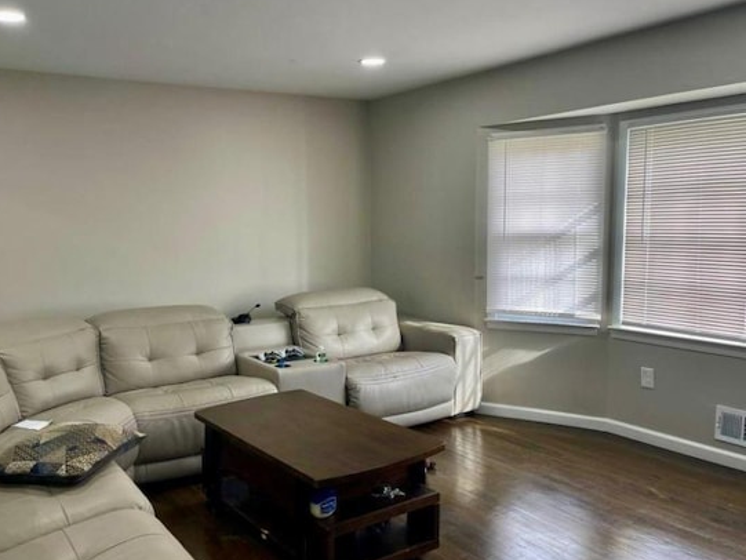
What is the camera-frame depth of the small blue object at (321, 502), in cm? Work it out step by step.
Edges: (323, 488), (323, 519)
Actual span across the view ~ 11.7 cm
Span in the image = 519 - 488 = 31 px
Focal length ~ 620 px
Distance from the camera = focal length * actual span / span in the image = 620 * 11.7 / 31 = 234.0 cm
